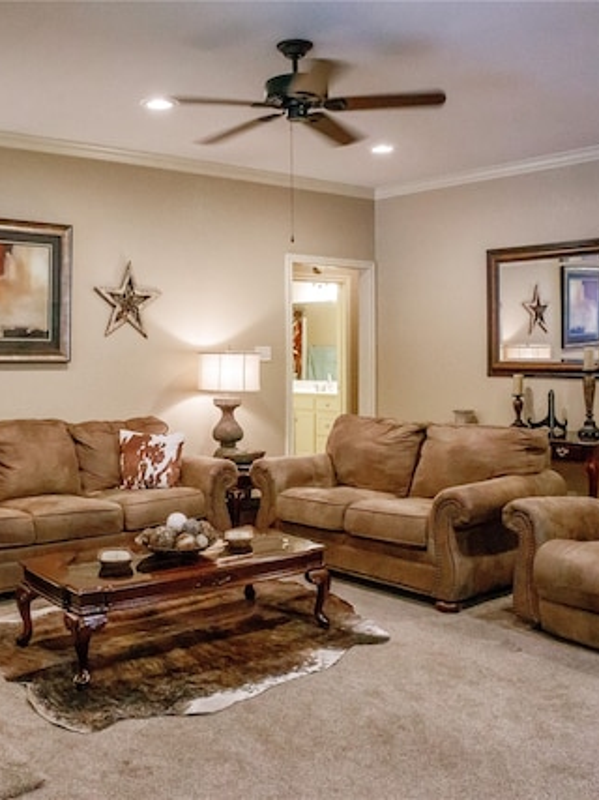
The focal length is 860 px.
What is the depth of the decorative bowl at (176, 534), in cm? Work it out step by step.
Endpoints: (135, 538), (216, 534)
Actual size: about 34.9 cm
Size in the image = sqrt((216 - 135)^2 + (538 - 534)^2) = 81 px
Distance = focal length * actual size / size in the image = 860 * 34.9 / 81 = 370.5 cm
